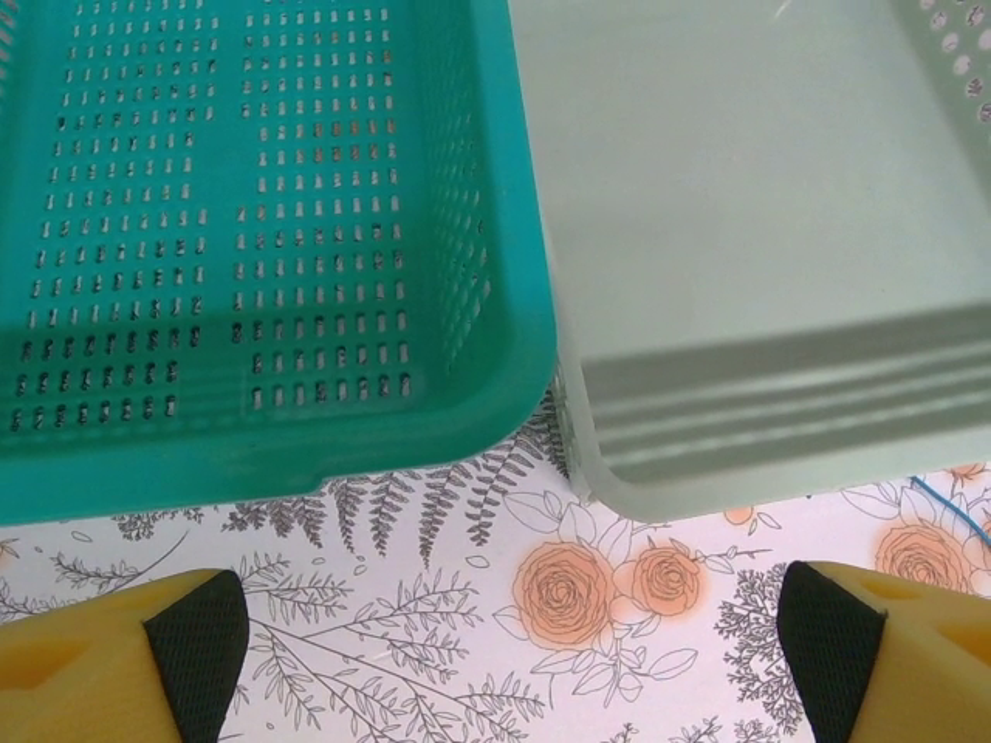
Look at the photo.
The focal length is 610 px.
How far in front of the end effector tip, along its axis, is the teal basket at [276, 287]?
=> ~193 millimetres.
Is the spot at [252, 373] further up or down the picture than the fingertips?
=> Up.
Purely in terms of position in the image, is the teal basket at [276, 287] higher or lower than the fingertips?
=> Higher.
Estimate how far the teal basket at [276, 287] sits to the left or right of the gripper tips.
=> 104 millimetres left.
